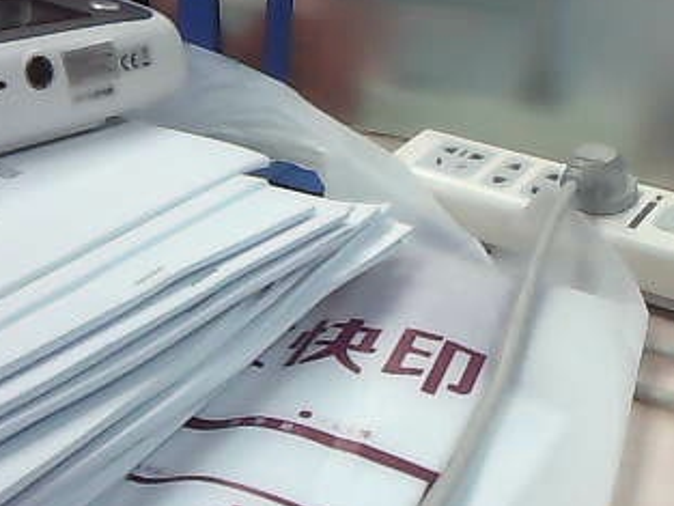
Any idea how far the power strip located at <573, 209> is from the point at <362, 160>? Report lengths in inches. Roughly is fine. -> 4
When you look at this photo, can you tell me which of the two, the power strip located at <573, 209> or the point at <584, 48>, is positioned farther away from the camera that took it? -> point at <584, 48>
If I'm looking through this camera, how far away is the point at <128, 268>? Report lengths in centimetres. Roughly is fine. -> 32
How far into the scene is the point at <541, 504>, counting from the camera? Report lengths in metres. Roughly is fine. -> 0.32
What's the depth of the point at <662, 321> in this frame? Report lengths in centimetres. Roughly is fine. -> 46
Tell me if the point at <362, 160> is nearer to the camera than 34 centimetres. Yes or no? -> no
